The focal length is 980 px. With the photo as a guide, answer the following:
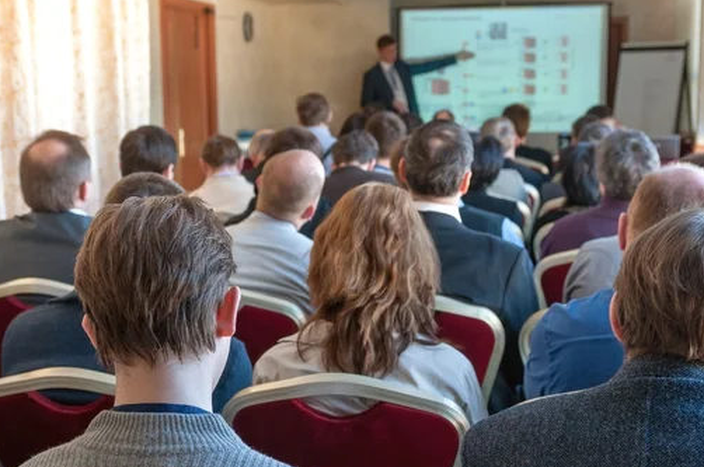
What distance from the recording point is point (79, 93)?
573 cm

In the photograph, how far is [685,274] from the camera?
133 centimetres

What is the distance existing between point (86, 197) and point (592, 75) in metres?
8.73

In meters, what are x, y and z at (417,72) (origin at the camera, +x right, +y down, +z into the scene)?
(0.76, -1.87, 11.49)

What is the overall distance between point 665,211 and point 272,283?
1252 millimetres

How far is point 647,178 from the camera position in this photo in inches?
100

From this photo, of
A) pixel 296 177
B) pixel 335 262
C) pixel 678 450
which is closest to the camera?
pixel 678 450

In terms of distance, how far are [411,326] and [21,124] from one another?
354 centimetres

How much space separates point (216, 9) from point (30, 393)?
25.9 feet

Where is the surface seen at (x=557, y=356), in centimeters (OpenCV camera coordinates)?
(49, 29, 234)

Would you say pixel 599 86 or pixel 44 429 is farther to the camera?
pixel 599 86

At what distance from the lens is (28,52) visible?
5161 mm

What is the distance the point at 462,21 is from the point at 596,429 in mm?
10543

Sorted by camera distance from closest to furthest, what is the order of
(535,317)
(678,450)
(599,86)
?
(678,450) → (535,317) → (599,86)

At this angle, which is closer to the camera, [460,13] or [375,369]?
[375,369]

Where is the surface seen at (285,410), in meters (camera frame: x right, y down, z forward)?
(-0.13, 0.33, 1.85)

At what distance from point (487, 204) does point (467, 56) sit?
707 centimetres

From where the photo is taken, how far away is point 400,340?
2150 mm

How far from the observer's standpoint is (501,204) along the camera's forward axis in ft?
15.5

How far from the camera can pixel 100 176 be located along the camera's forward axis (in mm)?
5968

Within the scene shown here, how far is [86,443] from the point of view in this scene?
1.19 meters

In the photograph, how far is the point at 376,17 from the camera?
1143cm

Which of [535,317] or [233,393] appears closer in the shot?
[233,393]
